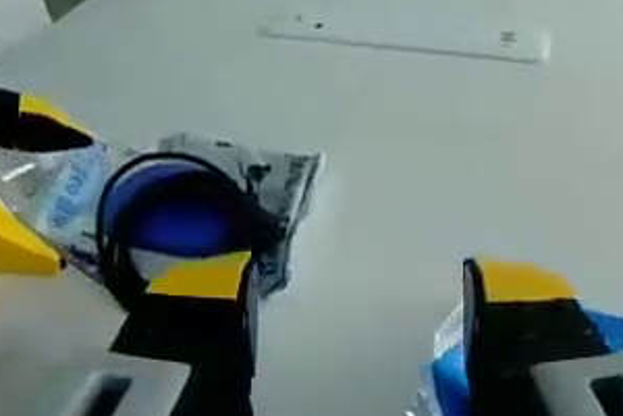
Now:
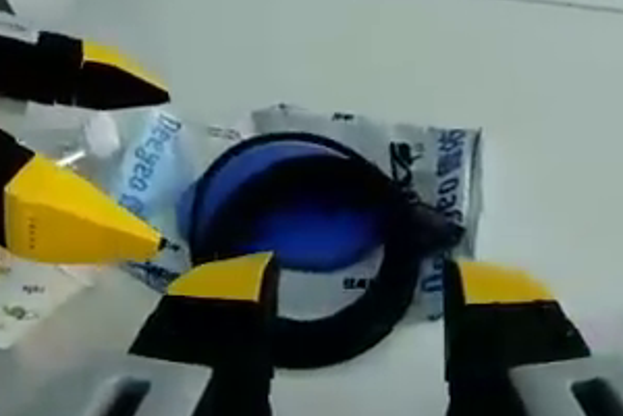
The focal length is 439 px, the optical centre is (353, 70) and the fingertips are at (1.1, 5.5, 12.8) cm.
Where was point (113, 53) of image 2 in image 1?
[45, 104]
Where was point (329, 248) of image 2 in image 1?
[194, 243]
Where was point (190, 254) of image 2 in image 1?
[98, 253]
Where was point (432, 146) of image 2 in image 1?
[284, 168]
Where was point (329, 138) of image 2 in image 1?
[203, 159]
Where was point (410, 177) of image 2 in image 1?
[259, 190]
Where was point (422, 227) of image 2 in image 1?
[264, 227]
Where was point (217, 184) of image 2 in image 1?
[115, 194]
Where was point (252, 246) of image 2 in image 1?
[142, 237]
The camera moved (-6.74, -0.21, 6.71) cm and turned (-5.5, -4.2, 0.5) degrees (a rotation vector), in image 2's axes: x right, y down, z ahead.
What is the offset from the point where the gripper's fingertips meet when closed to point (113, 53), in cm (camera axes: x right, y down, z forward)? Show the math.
Match in image 1: (45, 104)
Lens distortion: too large to triangulate
Depth ≈ 18.3 cm
Right of the camera ≈ -11.2 cm
Down from the camera ≈ -0.8 cm
Offset = (right, down, depth) − fingertips = (-11.2, -0.8, 18.3) − (1.1, 5.5, 12.8) = (-12.3, -6.3, 5.5) cm
Would closing now pinch that exact spot? no
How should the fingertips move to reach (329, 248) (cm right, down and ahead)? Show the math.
Match in image 1: (194, 243)
Lens distortion: too large to triangulate
Depth ≈ 19.6 cm
Right of the camera ≈ -1.1 cm
Down from the camera ≈ 8.4 cm
Offset = (right, down, depth) − fingertips = (-1.1, 8.4, 19.6) − (1.1, 5.5, 12.8) = (-2.2, 2.9, 6.8) cm
Would closing now pinch that exact spot? no
